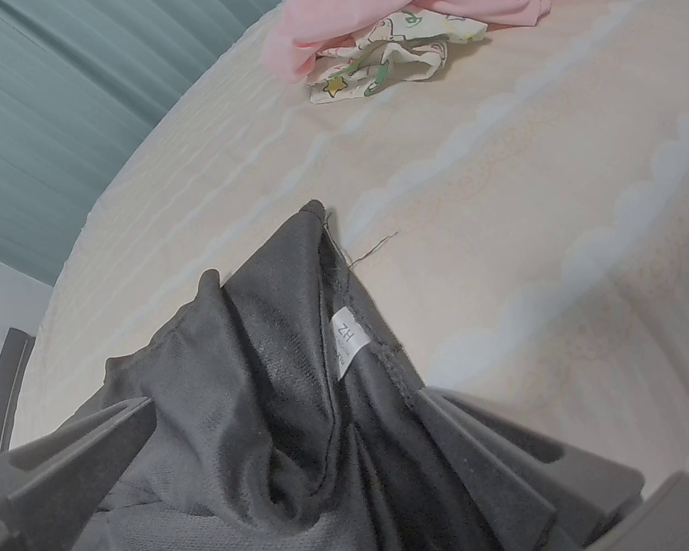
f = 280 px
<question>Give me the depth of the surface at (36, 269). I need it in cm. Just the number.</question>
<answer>138.0</answer>
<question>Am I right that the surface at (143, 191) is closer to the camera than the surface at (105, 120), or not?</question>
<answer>Yep</answer>
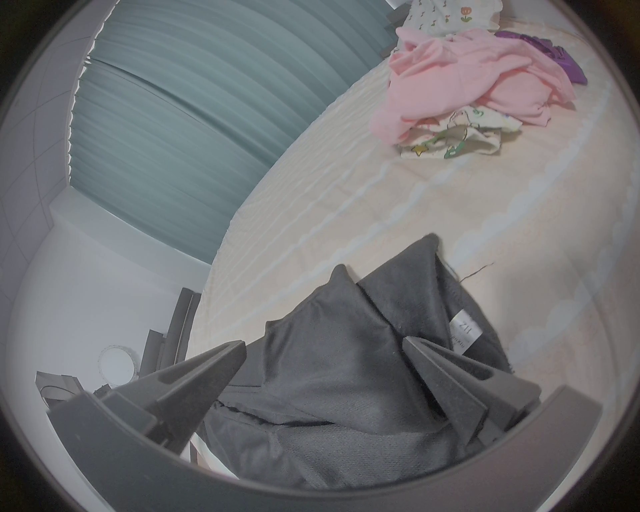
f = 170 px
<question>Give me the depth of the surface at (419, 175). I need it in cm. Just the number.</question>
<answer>16.3</answer>
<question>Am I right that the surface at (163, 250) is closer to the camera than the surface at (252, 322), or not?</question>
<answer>Nope</answer>
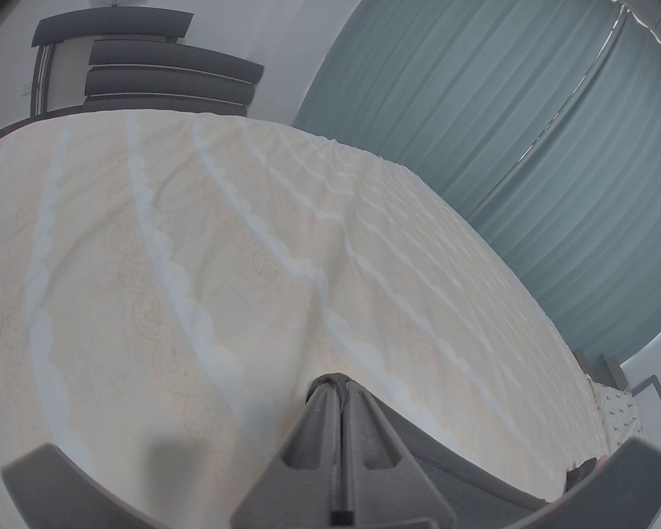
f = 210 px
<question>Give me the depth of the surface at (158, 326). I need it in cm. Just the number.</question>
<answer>8.2</answer>
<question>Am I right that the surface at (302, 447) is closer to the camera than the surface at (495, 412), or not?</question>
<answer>Yep</answer>
